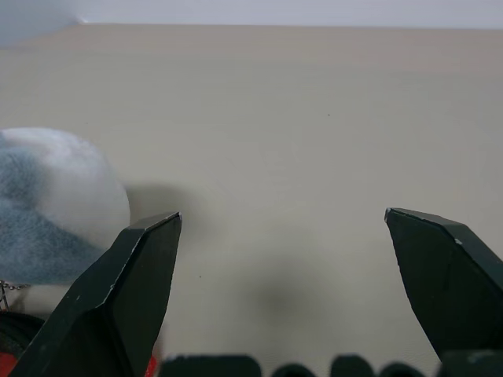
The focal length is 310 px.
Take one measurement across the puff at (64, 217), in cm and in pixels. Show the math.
Physical size ≈ 6.8 cm
Opposite edges: (64, 132), (64, 284)
Size in the image = 284 - 132 = 152 px
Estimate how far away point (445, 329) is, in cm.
7.2
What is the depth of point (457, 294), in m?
0.068
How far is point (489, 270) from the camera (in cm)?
6.3
